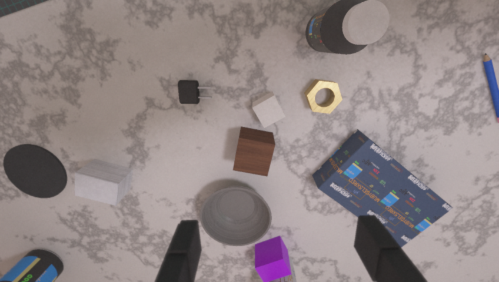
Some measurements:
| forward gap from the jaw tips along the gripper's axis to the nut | 230 mm |
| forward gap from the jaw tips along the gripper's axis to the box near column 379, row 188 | 206 mm |
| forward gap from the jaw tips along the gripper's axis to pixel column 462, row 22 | 237 mm |
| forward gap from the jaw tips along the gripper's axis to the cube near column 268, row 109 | 215 mm |
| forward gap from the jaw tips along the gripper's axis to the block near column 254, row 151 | 201 mm |
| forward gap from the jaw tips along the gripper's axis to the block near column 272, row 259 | 207 mm |
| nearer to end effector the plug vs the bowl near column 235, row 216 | The plug |
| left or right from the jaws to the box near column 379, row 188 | Right |
